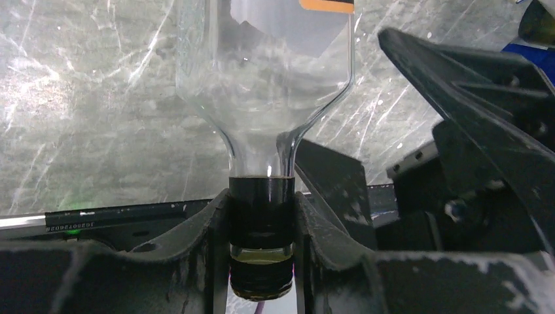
How much more distant than the spot at <247, 157> is the spot at <177, 101>, in mm? Roughly is fine.
108 millimetres

Which is the more faraway one, the spot at <255, 71> or the spot at <188, 174>?
the spot at <188, 174>

Depth of the spot at <522, 138> from the viewer, in mm? Roughly is fine.
109 millimetres

How far apart, point to point, are the spot at <247, 157> and the spot at <188, 174>, in mm? Roughly is fine.
171 millimetres

how far away is the spot at <285, 122> from the camera in this shot
Measure in mm. Roughly is fine.
125 millimetres

Say the depth of the spot at <448, 43>. Measure in mm. Roughly is fine.
359 millimetres

Find the real distance, not the image one, between the spot at <448, 43> and the spot at <522, 138>. Measure in mm. Roughly is fine.
313 millimetres

